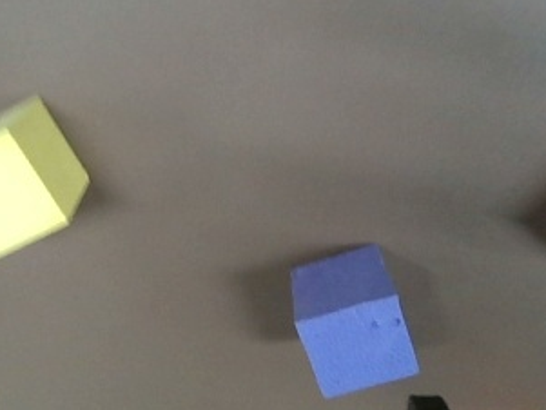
distance from camera to point x=115, y=218? Use inches. Leave out the unit.
Answer:
17.7
Please verify whether the lens is less than 23 in from point x=294, y=202. Write 1 for yes and 0 for no.
Answer:
1
Looking at this photo, what's the depth of point x=365, y=365? Use inches. Leave out the unit.
Answer:
16.9
Is point x=292, y=118 less than 7 in from the camera? Write 1 for yes and 0 for no.
Answer:
0
Tell me the distance from the camera to point x=443, y=280. Use inches. Leave out the unit.
Answer:
18.8
What's the depth to point x=104, y=227? Use inches. Leave out the unit.
Answer:
17.8
